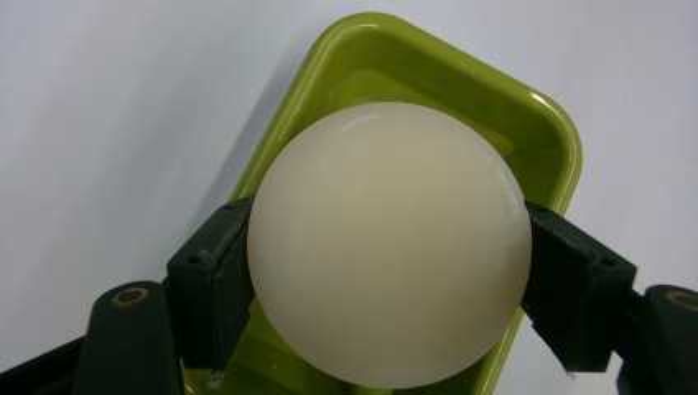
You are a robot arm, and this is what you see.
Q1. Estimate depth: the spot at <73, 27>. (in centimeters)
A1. Around 13.3 cm

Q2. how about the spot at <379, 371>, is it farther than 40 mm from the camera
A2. Yes

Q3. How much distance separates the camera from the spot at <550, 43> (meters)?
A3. Around 0.157 m

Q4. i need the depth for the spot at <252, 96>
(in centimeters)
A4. Around 13.9 cm

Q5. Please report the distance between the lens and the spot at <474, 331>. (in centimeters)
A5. Around 7.5 cm

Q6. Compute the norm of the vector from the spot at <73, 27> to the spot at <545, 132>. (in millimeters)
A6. Around 173 mm

